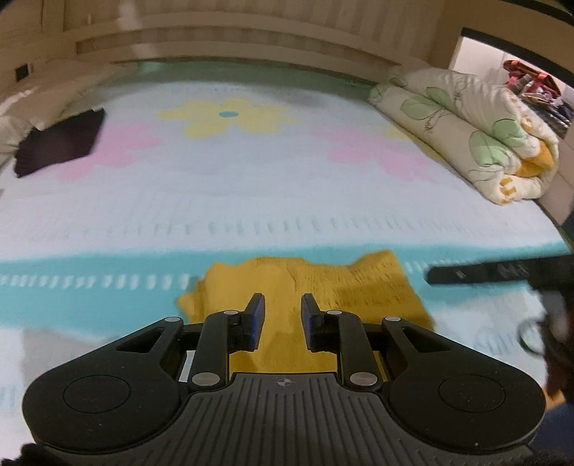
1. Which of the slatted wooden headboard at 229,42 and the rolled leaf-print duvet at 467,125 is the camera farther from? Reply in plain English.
In terms of distance to the camera, between the slatted wooden headboard at 229,42 and the rolled leaf-print duvet at 467,125 the larger belongs to the slatted wooden headboard.
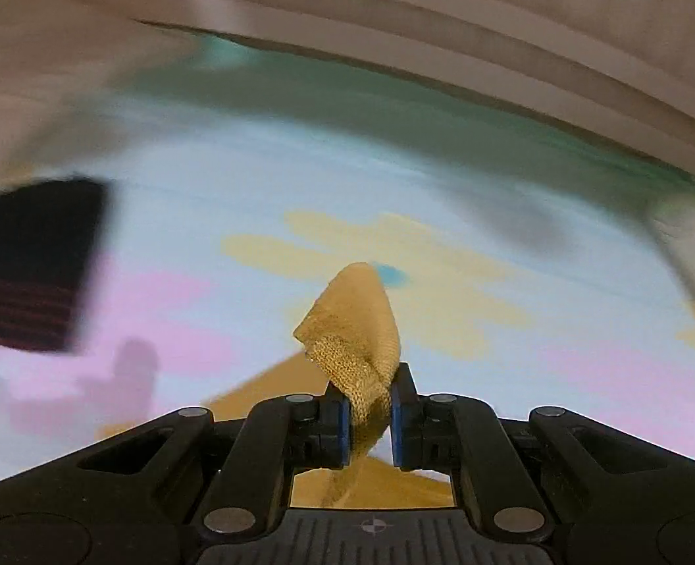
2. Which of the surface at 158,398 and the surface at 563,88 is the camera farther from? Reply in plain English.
In terms of distance to the camera, between the surface at 158,398 and the surface at 563,88 the larger belongs to the surface at 563,88.
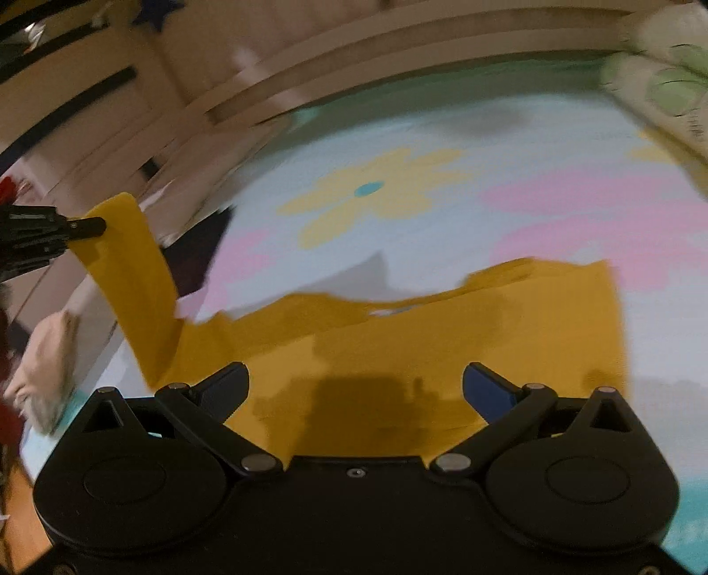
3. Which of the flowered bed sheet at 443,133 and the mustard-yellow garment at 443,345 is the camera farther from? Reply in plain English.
In terms of distance to the camera, between the flowered bed sheet at 443,133 and the mustard-yellow garment at 443,345 the larger belongs to the flowered bed sheet.
